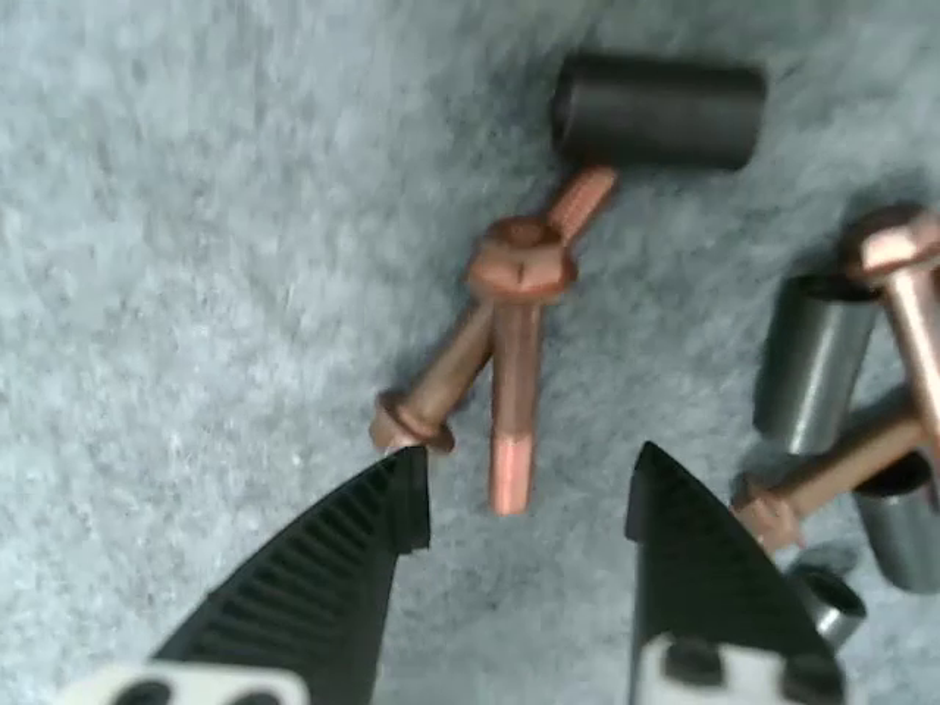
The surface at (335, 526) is 5 cm above the tabletop.
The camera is 14 cm above the tabletop.
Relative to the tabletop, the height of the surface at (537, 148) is 0 cm.
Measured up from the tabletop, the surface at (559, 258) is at 2 cm.
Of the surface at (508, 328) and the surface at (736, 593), the surface at (508, 328) is lower.
